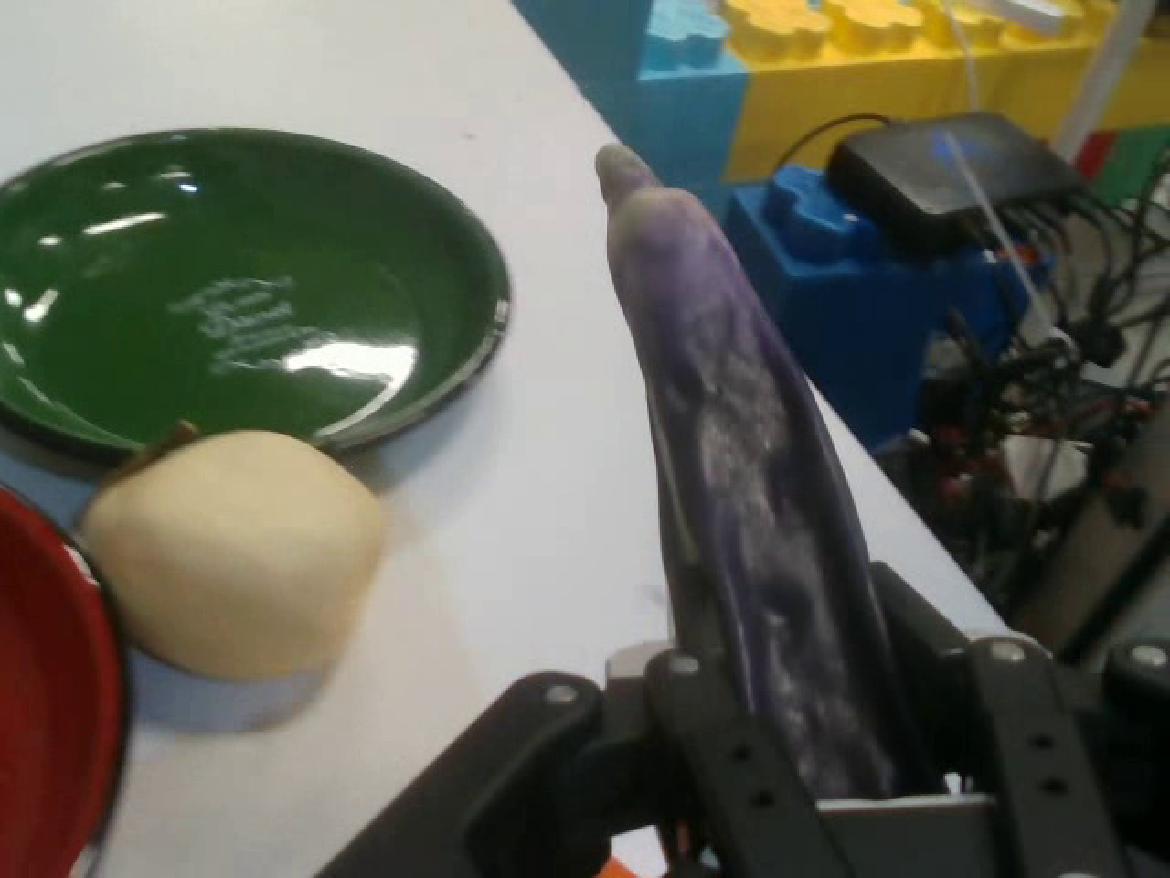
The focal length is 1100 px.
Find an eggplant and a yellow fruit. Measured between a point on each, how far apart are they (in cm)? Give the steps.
Eggplant: at (743, 476), depth ≈ 17.8 cm
Yellow fruit: at (236, 549), depth ≈ 31.6 cm
Gap in the image plane ≈ 12.7 cm
Depth gap = 31.6 − 17.8 = 13.8 cm
Total distance = √(gap in the image plane² + depth gap²) = √(12.7² + 13.8²) = 18.8 cm
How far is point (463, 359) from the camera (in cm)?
43.8
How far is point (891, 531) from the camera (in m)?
0.451
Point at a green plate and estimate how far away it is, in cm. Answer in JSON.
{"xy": [222, 284], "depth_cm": 48.8}
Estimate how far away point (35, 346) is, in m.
0.439
